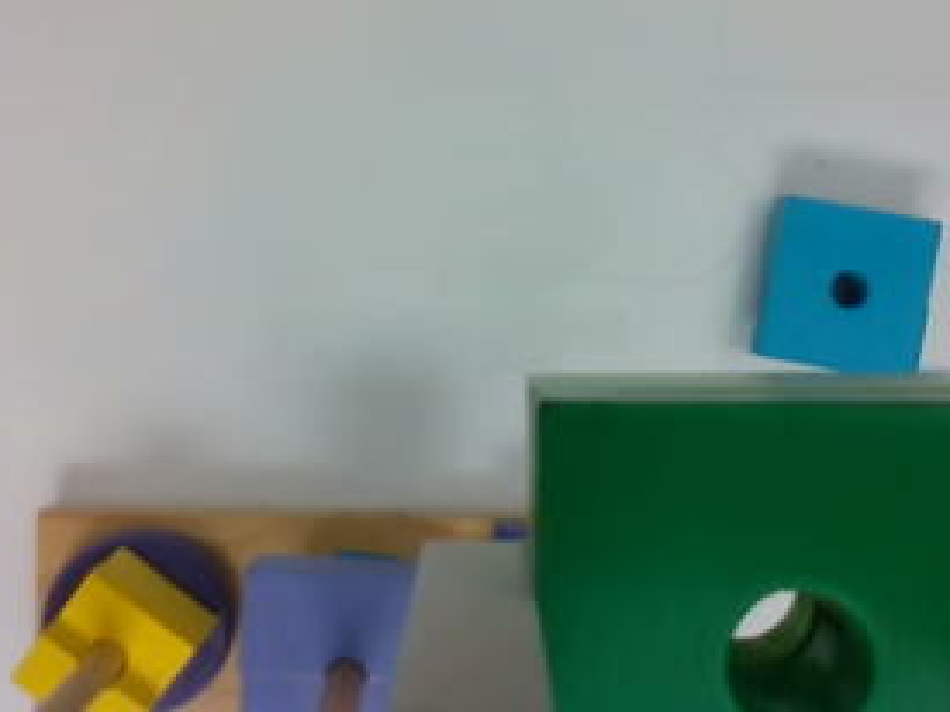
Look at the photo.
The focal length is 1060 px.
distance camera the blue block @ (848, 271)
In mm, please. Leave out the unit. 461
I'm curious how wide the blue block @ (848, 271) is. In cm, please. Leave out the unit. 7.0
